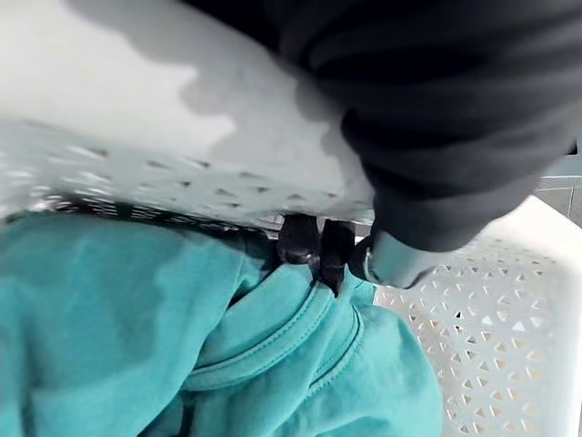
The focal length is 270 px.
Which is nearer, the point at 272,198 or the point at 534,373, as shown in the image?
the point at 272,198

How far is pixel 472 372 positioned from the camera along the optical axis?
0.571 feet

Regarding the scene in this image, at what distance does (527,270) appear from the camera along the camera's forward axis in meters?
0.165

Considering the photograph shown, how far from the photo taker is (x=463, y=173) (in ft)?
0.166

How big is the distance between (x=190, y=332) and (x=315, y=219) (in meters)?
0.060

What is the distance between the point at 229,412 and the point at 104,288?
62 mm

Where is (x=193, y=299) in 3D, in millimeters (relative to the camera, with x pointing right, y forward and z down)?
(-37, 99, 26)

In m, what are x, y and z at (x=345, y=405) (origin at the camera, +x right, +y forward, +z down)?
(0.020, 0.112, 0.072)

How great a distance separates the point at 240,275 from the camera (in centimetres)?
10.7

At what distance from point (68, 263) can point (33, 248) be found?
1.3 cm

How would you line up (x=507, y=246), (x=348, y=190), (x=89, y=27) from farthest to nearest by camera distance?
(x=507, y=246) > (x=348, y=190) > (x=89, y=27)

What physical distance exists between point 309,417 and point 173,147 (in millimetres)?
108

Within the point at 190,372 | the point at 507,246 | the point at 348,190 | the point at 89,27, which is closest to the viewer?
the point at 89,27

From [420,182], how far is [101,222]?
113mm

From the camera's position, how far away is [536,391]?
0.504 feet

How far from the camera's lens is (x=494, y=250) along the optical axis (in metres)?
0.156

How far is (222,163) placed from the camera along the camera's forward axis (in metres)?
0.060

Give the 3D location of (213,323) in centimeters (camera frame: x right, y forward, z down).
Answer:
(-3.0, 9.9, 3.4)

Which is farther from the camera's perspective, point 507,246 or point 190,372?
point 507,246

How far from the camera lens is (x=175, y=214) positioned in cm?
10.9

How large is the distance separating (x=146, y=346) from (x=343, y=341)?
0.075 m

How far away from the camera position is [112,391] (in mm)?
86

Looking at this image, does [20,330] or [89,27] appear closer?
[89,27]
